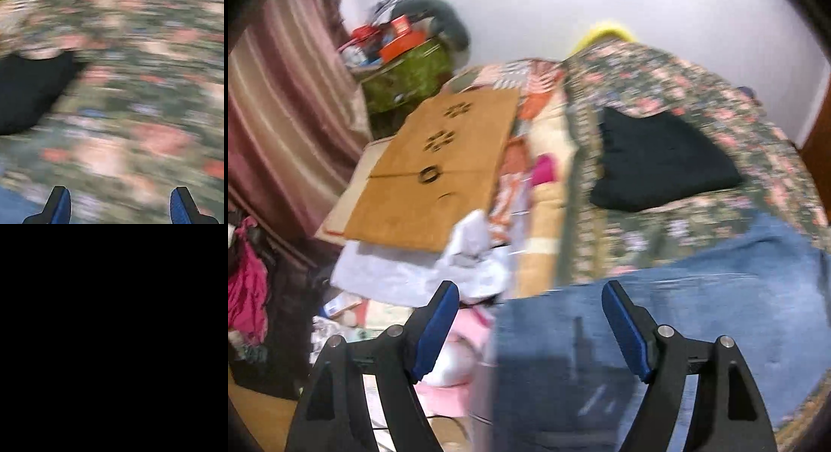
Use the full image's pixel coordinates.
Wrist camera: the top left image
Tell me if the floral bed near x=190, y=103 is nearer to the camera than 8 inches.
nope

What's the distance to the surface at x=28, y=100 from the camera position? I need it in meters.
I'd say 0.378 meters.

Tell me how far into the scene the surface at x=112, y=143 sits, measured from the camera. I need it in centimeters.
That's 31.0 centimeters.

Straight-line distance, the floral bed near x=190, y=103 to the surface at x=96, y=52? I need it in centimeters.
Around 25.8 centimeters, point to point.

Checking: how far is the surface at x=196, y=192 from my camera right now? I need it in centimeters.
27.9 centimeters, roughly.

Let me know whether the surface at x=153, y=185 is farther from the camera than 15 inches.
nope

